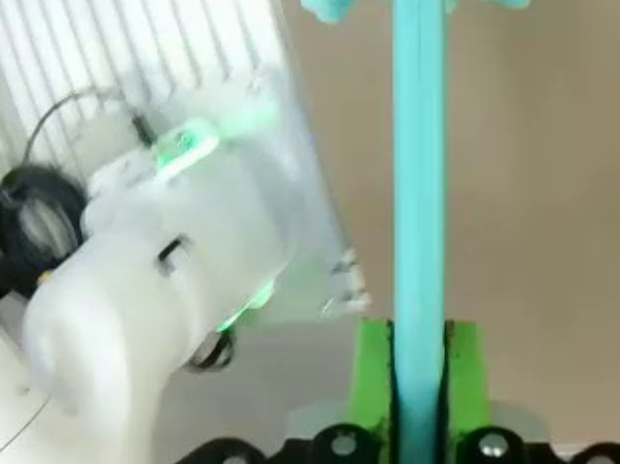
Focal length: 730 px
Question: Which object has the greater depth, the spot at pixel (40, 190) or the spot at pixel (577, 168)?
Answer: The spot at pixel (40, 190)

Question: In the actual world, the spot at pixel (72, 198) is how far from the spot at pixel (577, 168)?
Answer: 20.0 inches

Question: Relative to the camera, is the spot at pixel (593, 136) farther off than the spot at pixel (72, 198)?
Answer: No

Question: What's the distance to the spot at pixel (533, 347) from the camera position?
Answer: 18.2 inches

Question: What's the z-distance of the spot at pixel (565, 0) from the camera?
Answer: 13.8 inches

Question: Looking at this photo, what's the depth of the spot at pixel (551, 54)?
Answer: 14.5 inches

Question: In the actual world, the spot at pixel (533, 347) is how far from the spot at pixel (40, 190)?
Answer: 20.3 inches

